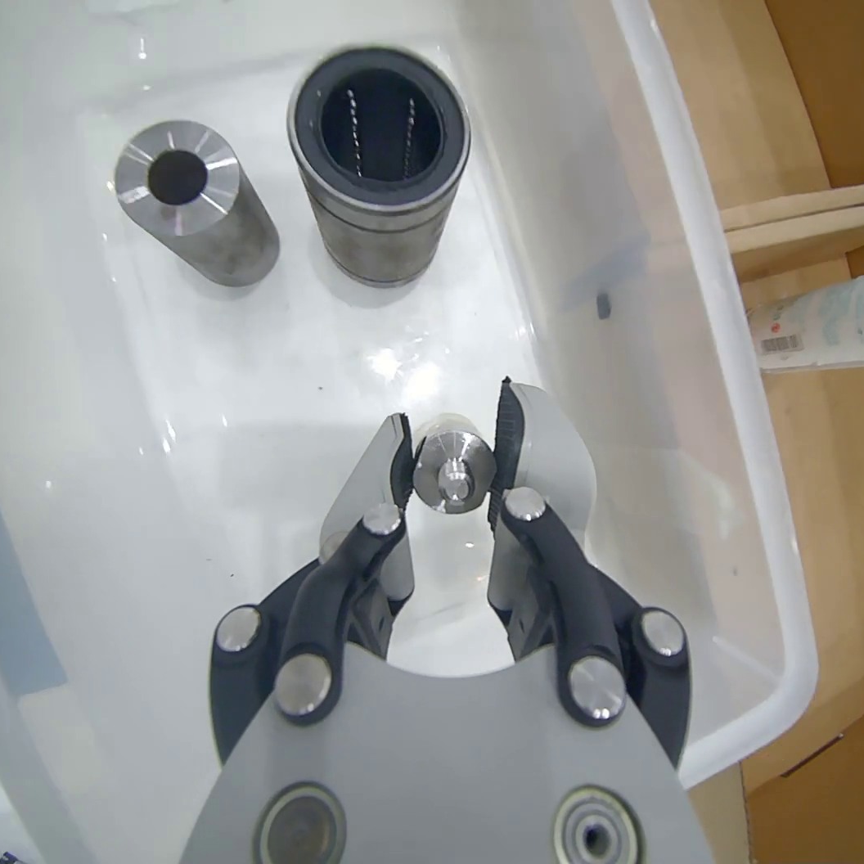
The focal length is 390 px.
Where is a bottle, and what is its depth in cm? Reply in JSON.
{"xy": [857, 313], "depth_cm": 15.2}
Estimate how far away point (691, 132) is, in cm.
9.4
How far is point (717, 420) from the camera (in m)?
0.11
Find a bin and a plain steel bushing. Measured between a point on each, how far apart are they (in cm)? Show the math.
Bin: at (744, 457), depth ~ 10.1 cm
Plain steel bushing: at (195, 214), depth ~ 11.7 cm
Offset in the image plane ~ 17.5 cm
Depth offset = 11.7 - 10.1 = 1.6 cm
Straight-line distance = sqrt(offset in the image plane**2 + depth offset**2) = sqrt(17.5**2 + 1.6**2) = 17.6 cm
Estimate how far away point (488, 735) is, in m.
0.05
